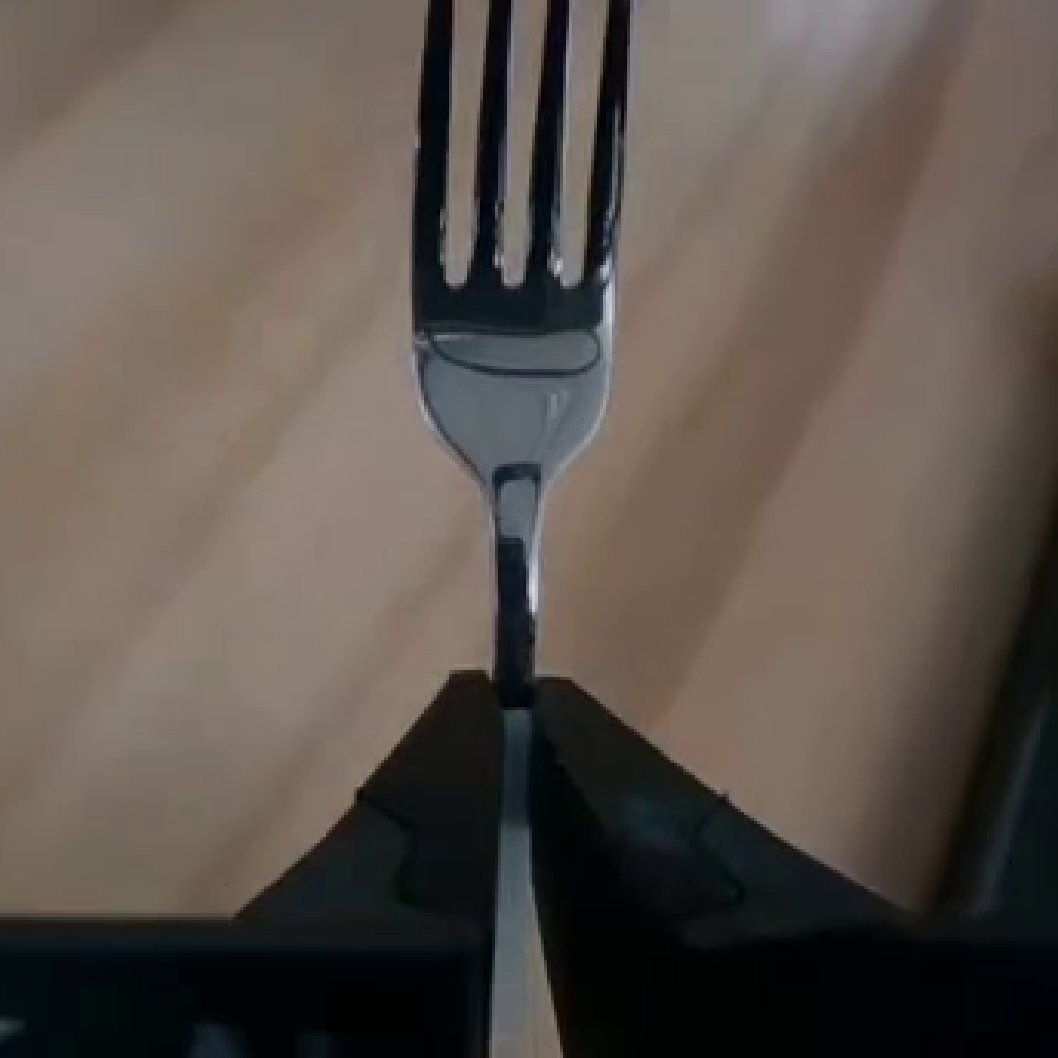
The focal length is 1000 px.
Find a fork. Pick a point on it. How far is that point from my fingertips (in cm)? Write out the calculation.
Where the fingertips would meet: pixel (523, 738), depth ≈ 11.0 cm
Fork: pixel (509, 339), depth ≈ 10.6 cm
Ahead = object depth − fingertip depth = 10.6 − 11.0 = -0.4 cm
Right of the fingertips ≈ -0.2 cm
Down from the fingertips ≈ -4.3 cm
Distance = √(ahead² + right² + down²) = √((-0.4)² + (-0.2)² + (-4.3)²) = 4.3 cm
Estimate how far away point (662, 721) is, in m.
0.185
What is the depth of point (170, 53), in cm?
16.5
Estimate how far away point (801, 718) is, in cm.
20.1
